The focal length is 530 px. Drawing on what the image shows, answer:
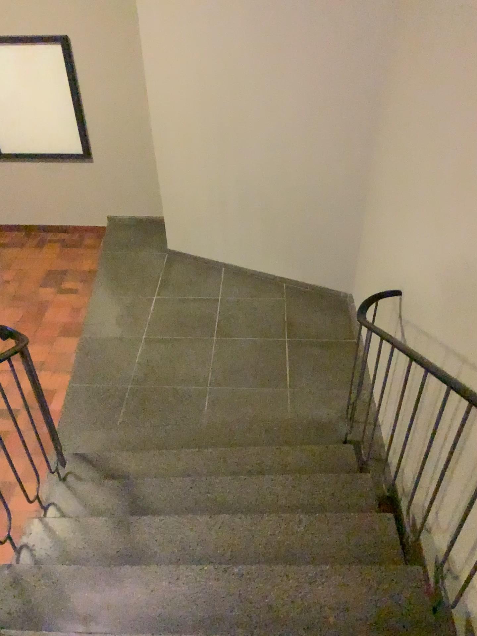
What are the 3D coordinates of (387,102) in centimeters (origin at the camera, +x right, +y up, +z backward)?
(93, 130, -326)

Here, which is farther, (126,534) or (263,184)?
(263,184)

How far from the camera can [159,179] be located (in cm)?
478

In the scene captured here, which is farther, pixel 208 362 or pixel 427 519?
pixel 208 362

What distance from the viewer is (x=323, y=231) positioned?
172 inches

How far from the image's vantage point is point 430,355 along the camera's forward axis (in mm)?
2406

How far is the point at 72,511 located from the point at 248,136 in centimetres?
301

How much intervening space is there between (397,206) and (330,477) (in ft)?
5.11

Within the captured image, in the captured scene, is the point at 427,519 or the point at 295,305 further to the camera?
the point at 295,305

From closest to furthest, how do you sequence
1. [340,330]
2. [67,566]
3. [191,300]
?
1. [67,566]
2. [340,330]
3. [191,300]

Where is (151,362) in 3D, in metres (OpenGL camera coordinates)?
(-0.66, -0.40, -4.07)

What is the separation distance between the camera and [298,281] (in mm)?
4793

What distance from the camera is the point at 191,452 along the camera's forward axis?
311 cm

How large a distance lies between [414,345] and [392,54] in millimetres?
1785

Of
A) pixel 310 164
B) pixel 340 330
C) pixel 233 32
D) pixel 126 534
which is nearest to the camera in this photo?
pixel 126 534

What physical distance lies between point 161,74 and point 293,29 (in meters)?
1.15

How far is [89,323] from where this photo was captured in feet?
14.7

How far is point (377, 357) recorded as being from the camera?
318cm

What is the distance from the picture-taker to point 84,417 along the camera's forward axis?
3645 millimetres

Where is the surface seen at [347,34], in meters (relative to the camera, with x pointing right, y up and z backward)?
(0.72, 1.81, -3.44)

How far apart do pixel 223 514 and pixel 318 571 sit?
0.55 meters

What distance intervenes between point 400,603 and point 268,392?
2008mm

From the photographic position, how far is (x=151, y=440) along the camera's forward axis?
10.8 feet
